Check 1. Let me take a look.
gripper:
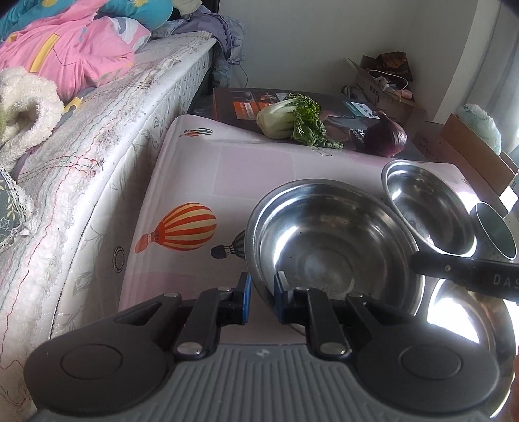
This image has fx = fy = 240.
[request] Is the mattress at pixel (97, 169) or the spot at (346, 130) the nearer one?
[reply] the mattress at pixel (97, 169)
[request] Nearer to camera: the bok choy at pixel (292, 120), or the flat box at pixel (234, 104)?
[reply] the bok choy
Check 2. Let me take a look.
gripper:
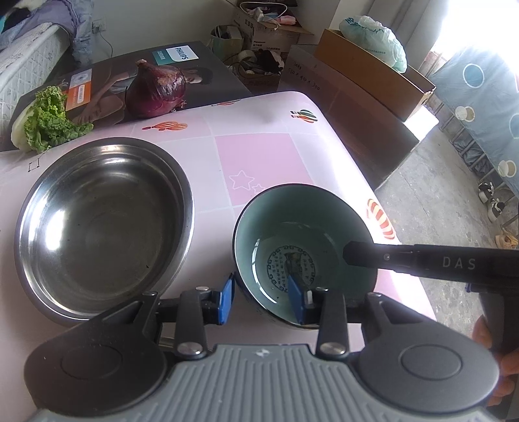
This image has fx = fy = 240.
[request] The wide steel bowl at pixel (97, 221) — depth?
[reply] roughly 19 centimeters
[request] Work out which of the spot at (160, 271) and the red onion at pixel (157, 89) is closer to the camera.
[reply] the spot at (160, 271)
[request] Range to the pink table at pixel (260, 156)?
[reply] roughly 28 centimeters
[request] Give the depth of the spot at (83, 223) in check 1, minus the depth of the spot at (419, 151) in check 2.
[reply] -109 centimeters
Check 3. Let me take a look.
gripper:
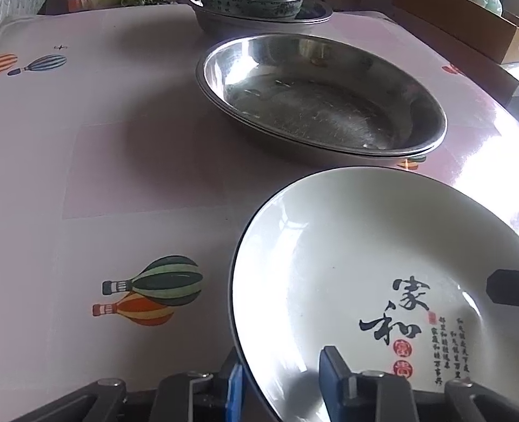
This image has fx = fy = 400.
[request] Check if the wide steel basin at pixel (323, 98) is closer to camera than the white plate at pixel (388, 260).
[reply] no
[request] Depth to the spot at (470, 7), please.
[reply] roughly 85 centimeters
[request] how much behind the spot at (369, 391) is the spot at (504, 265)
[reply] roughly 9 centimeters
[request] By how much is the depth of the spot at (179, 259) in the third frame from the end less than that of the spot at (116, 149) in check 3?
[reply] 5 centimeters
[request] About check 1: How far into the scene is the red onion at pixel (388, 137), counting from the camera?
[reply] roughly 43 centimeters
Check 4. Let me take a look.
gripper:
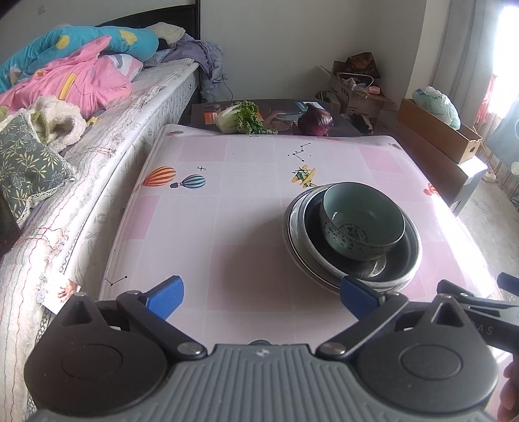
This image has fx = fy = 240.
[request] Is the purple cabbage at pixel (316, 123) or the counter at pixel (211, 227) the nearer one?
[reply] the counter
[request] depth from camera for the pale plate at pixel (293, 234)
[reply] roughly 29 centimeters
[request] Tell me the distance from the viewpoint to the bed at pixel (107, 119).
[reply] roughly 52 centimeters
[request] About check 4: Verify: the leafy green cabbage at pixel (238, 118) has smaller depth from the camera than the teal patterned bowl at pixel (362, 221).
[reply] no
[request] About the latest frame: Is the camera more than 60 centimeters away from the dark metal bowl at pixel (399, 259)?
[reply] no
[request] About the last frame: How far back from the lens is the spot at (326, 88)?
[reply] roughly 169 centimeters
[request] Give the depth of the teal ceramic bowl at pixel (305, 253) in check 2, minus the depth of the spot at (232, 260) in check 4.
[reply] -12 centimeters
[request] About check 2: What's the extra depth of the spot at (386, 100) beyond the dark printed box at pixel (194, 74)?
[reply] roughly 16 centimeters
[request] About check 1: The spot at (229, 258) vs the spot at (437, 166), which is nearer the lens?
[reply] the spot at (229, 258)
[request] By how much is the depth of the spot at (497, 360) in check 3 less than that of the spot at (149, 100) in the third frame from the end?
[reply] 13 centimeters
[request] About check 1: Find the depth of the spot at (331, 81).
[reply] roughly 147 centimeters
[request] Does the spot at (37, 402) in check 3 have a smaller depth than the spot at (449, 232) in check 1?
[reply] yes
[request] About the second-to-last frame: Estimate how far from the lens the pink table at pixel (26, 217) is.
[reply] roughly 21 centimeters
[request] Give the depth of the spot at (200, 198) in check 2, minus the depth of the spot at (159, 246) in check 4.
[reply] -8 centimeters
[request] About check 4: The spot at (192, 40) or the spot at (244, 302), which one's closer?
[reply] the spot at (244, 302)
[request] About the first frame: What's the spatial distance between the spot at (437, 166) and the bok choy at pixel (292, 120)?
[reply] roughly 38 centimeters
